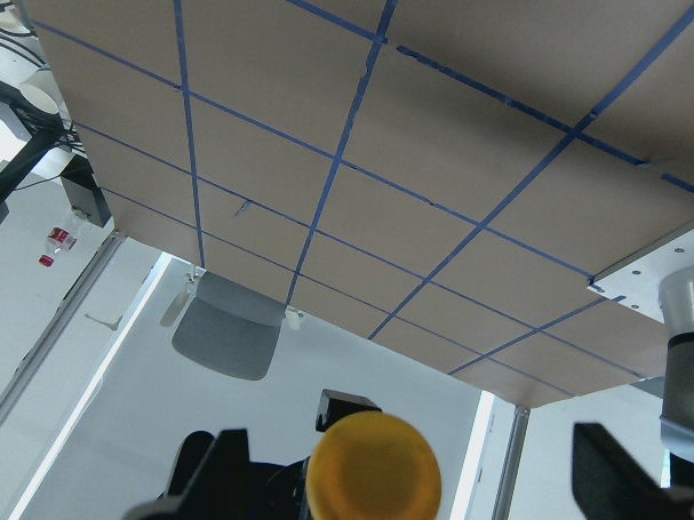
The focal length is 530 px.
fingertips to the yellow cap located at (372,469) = 4 centimetres.
